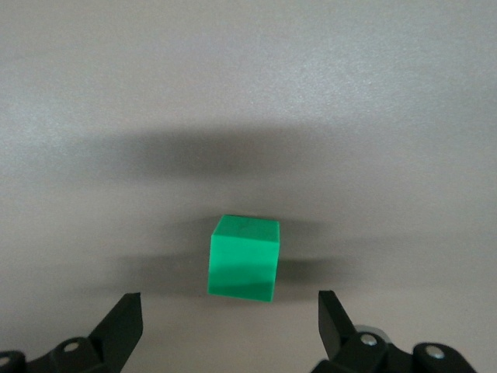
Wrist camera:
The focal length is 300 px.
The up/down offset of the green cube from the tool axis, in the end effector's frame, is 0.033 m up.
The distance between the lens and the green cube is 0.151 m.
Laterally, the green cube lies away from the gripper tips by 0.008 m to the right.
